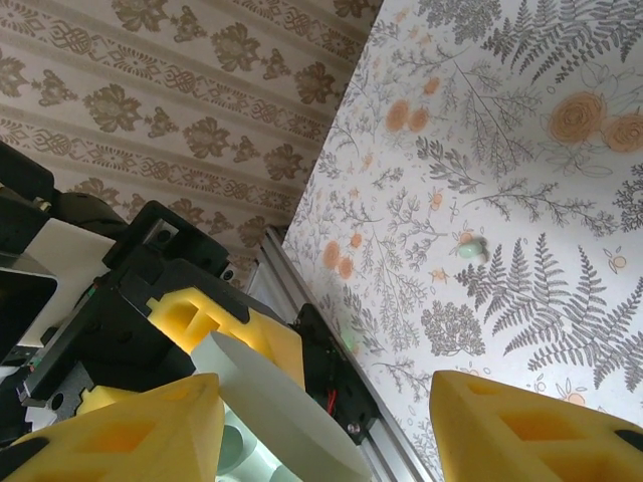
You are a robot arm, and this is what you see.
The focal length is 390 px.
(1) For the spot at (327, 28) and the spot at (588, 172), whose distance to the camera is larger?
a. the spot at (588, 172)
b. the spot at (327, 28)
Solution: b. the spot at (327, 28)
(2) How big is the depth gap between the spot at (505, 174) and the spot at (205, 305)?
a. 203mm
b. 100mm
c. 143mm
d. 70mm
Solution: a. 203mm
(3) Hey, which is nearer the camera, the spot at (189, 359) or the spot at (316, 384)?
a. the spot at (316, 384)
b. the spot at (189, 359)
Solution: b. the spot at (189, 359)
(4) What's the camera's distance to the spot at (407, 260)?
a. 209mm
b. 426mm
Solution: b. 426mm
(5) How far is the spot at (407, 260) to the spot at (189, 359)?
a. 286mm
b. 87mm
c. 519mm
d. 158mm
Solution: a. 286mm
